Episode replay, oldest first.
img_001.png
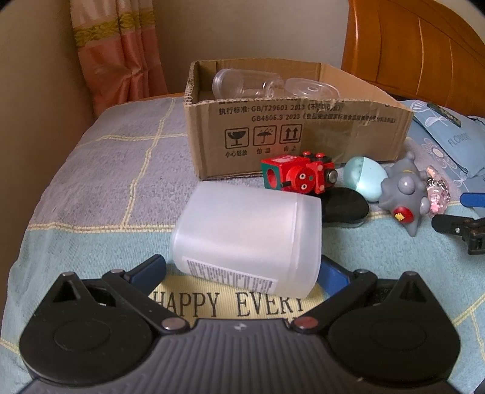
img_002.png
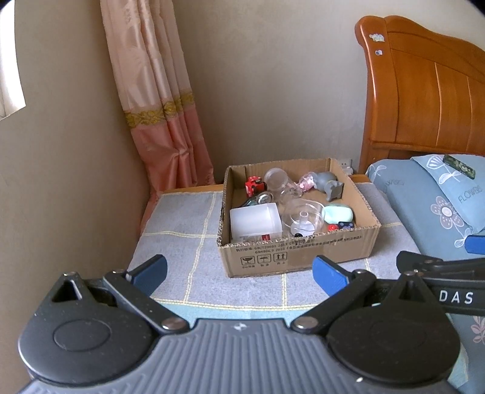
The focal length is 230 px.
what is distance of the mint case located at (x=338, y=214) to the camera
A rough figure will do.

387 millimeters

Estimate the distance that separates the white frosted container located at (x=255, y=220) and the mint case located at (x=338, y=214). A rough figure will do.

156 millimeters

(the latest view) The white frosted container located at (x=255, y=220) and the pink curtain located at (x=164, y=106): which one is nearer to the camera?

the white frosted container

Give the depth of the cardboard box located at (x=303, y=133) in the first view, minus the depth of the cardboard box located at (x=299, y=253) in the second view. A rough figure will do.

-130 millimeters

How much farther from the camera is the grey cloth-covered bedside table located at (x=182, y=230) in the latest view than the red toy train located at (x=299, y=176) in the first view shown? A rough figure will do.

293 millimeters

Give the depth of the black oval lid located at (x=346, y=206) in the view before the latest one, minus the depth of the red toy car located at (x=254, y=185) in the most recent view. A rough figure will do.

-279 millimeters

